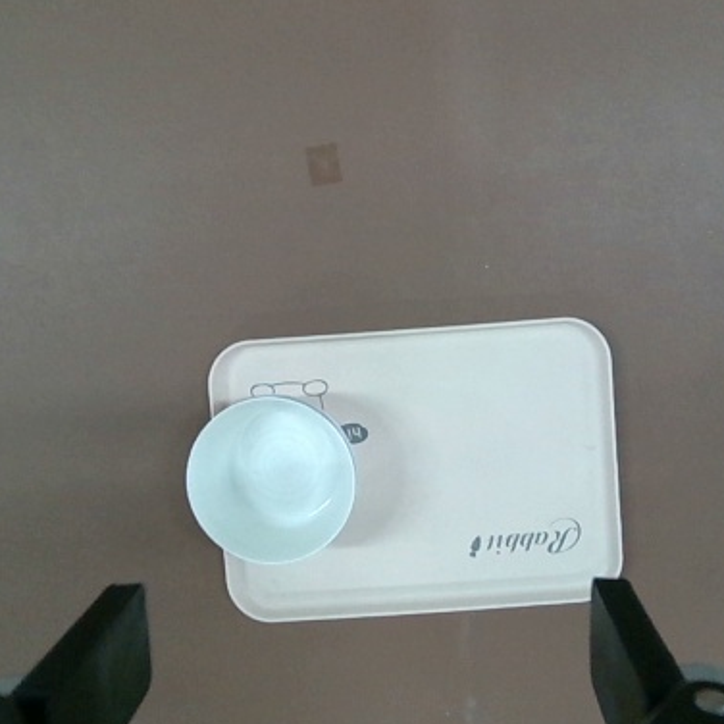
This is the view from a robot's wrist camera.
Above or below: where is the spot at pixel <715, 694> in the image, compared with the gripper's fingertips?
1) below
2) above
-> 1) below
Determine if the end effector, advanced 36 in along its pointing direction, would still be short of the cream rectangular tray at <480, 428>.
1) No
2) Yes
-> 1) No
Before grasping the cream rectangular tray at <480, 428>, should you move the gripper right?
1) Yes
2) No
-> 1) Yes
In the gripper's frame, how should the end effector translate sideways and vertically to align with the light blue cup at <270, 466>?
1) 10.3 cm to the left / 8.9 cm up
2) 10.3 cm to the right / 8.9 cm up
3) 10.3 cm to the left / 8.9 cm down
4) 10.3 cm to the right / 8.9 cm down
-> 3) 10.3 cm to the left / 8.9 cm down
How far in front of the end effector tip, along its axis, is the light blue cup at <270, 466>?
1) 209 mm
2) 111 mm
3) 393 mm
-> 3) 393 mm
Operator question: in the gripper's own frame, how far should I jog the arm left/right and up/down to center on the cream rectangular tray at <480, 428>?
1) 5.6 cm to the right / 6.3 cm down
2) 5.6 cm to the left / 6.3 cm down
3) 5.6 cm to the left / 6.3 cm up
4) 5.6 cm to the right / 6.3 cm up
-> 1) 5.6 cm to the right / 6.3 cm down
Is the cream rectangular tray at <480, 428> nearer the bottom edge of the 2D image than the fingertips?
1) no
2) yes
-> 1) no
